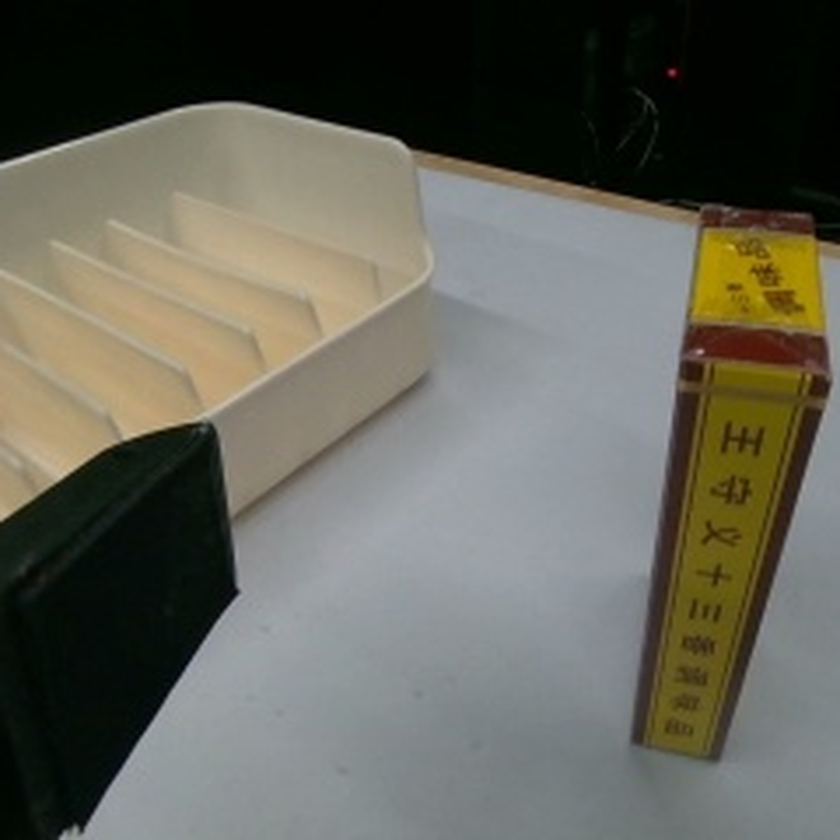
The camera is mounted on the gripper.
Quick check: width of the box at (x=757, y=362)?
About 2.2 cm
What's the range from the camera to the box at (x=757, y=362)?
About 11.9 cm
